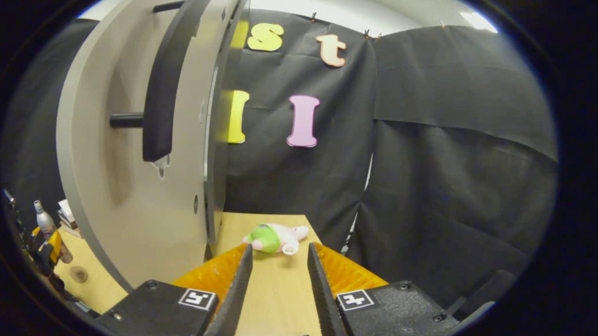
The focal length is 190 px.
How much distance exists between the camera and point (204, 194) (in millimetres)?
416

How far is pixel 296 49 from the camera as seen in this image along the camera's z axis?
893 millimetres

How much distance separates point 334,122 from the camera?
1.031 metres

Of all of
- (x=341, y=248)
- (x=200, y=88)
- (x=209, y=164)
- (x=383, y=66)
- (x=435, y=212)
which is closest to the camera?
(x=200, y=88)

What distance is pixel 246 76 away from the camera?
0.849 metres

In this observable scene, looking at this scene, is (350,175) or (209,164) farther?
(350,175)

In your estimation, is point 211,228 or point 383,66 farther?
point 383,66

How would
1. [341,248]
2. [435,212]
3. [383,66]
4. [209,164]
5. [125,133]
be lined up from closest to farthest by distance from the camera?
[125,133] < [209,164] < [435,212] < [383,66] < [341,248]

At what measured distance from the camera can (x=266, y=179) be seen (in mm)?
1000

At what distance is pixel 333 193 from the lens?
3.682ft

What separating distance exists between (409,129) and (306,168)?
616mm

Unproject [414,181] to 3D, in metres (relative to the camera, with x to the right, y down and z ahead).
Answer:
(0.575, 0.071, 0.799)

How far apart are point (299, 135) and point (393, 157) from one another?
1.734 feet

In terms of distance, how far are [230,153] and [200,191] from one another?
0.583m

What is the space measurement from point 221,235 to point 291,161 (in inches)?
22.33

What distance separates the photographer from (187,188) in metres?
0.257

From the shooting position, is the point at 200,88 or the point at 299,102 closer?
the point at 200,88

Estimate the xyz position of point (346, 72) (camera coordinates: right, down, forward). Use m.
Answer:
(0.297, -0.648, 0.966)

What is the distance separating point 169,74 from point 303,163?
97.2 centimetres

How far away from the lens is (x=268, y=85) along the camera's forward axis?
2.967 ft

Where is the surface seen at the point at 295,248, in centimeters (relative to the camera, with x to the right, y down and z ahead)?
(-0.7, 28.3, 53.8)

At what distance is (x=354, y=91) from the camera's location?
3.294 ft

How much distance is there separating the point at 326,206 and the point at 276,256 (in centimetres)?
59.6
